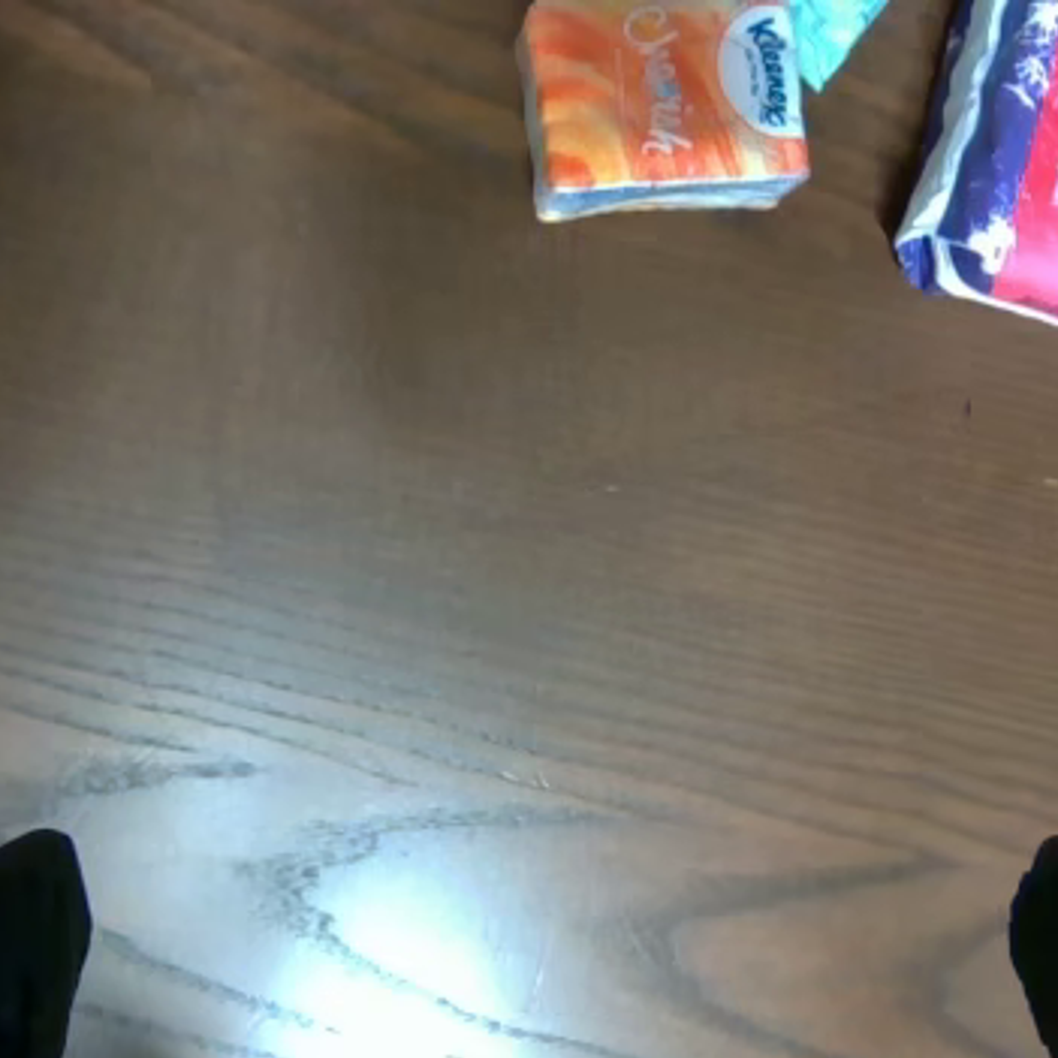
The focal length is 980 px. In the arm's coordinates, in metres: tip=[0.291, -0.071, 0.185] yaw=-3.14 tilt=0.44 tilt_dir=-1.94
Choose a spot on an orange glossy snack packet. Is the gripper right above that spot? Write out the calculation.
Orange glossy snack packet: at (661, 79)
Where the gripper would land: (426, 623)
Error right in the image ~ 0.057 m
Error up in the image ~ 0.147 m
Image right, in the arm's axes = (cos(yaw), sin(yaw)) = (cos(-3.14), sin(-3.14)) = (-1.000, -0.002)
Image up, in the arm's axes = (-sin(yaw), cos(yaw)) = (0.002, -1.000)
Move = error right * image right + error up * image up = 0.057 * (-1.000, -0.002) + 0.147 * (0.002, -1.000) = (-0.057, -0.147) m
Target = tip + move = (0.291, -0.071) + (-0.057, -0.147) = (0.234, -0.218) m
Length of the move = sqrt((-0.057)**2 + (-0.147)**2) = 0.158 m
Lined up (within 0.02 m)? 0.158 >= 0.02, so no
